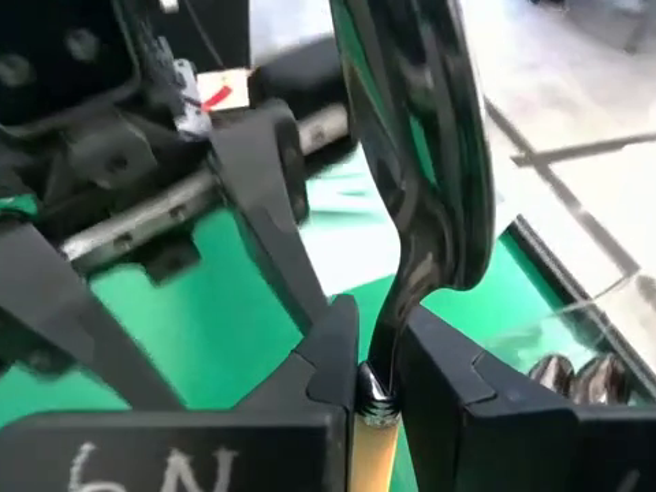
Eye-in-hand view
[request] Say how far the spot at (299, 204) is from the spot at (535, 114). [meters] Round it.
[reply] 2.25
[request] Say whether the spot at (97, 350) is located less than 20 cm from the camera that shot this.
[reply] yes
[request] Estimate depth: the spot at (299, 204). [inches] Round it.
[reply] 7
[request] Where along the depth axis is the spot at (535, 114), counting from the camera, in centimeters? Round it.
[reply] 209
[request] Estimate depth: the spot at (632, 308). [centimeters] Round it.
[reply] 35
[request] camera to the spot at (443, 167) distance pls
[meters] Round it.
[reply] 0.07
